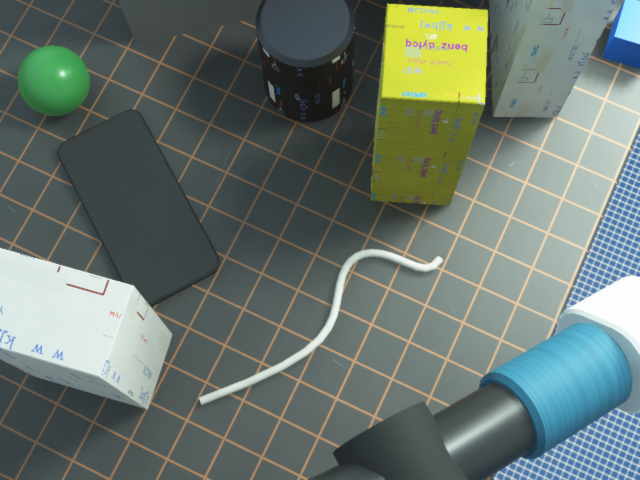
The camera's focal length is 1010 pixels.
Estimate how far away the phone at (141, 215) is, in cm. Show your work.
Physical span ≈ 15.8 cm
Edge pixels: (94, 126), (181, 290)
Span in the image = sqrt((181 - 94)^2 + (290 - 126)^2) = 186 px
Depth = focal length * physical span / span in the image = 1010 * 15.8 / 186 = 85.8 cm
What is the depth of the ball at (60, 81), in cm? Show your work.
Physical span ≈ 5.4 cm
Edge pixels: (18, 81), (88, 81)
Span in the image = 88 - 18 = 70 px
Depth = focal length * physical span / span in the image = 1010 * 5.4 / 70 = 77.9 cm
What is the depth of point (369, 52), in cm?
86.0
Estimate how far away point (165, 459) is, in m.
0.766
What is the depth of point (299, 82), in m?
0.765
